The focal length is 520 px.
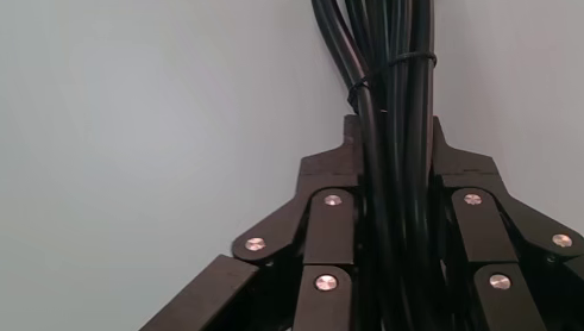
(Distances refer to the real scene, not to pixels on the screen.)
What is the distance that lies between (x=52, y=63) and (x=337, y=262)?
17.9 centimetres

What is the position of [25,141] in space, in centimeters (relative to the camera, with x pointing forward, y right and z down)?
(21.9, -10.4, -1.0)

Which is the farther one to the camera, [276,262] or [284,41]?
[284,41]

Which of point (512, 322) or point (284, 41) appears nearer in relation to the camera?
point (512, 322)

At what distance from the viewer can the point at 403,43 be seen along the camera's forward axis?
134 millimetres

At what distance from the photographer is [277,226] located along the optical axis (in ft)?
0.380

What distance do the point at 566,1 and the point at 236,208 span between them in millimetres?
164

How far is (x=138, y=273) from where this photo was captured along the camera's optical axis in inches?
7.66

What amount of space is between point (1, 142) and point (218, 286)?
0.526ft

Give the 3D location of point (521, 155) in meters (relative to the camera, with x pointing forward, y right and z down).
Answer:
(0.188, 0.087, -0.004)

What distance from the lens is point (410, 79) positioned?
0.437 feet

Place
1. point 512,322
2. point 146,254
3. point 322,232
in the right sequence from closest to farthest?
point 512,322
point 322,232
point 146,254

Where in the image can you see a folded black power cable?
(384,17)

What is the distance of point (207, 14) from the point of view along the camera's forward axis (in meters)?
0.224

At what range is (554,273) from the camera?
0.318 feet

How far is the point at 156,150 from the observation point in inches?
8.21

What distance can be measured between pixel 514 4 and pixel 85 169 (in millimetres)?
189

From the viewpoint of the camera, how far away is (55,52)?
231 mm
